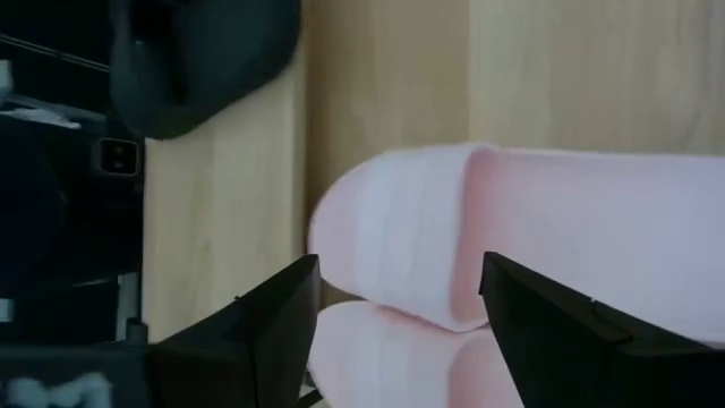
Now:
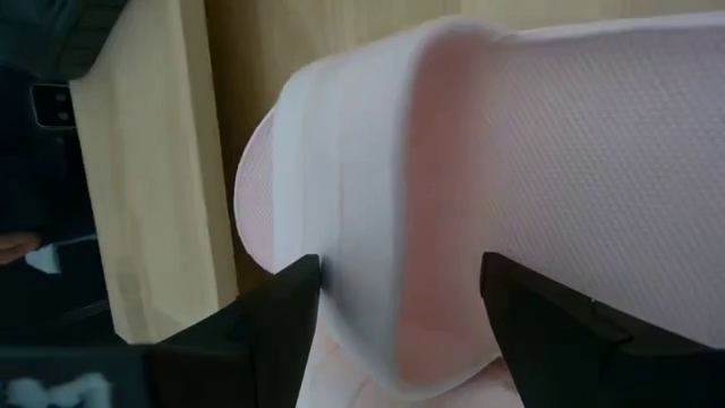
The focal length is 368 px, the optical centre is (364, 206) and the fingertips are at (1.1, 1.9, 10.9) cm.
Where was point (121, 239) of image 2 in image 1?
[183, 265]
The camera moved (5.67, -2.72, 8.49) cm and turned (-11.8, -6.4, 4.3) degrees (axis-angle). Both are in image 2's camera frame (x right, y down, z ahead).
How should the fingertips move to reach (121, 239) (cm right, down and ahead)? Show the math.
In image 1: (183, 265)
Lens distortion: small
Without the rotation = (183, 265) rotated by (11.8, 6.4, -4.3) degrees = (236, 199)
Disparity in x = 236 - 121 = 115 px
Pixels from centre = 236 - 364 = -128 px
Depth = (focal length * move right - pixels from centre * move ahead) / disparity = (368 * 5.67 - (-128) * 8.49) / 115 = (2086.56 - (-1086.72)) / 115 = 3173.28 / 115 = 27.6 cm
Right of the camera ~ -18.3 cm
Down from the camera ~ 2.6 cm
From the fingertips = (right, down, depth) - fingertips = (-18.3, 2.6, 27.6) - (1.1, 1.9, 10.9) = (-19.4, 0.7, 16.7) cm
Would the fingertips close on that exact spot? no
